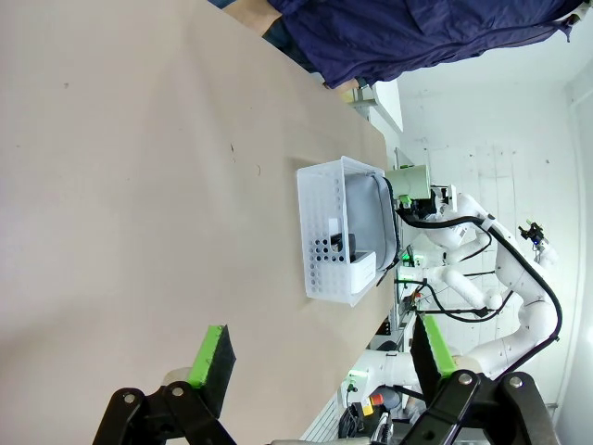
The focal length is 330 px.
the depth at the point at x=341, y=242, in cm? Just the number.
47.6
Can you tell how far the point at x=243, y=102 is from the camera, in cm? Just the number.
36.9
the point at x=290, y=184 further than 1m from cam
no
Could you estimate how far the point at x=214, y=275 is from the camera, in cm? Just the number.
32.0
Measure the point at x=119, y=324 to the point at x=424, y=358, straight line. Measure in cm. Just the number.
21.0
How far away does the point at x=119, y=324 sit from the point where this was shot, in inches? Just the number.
8.6
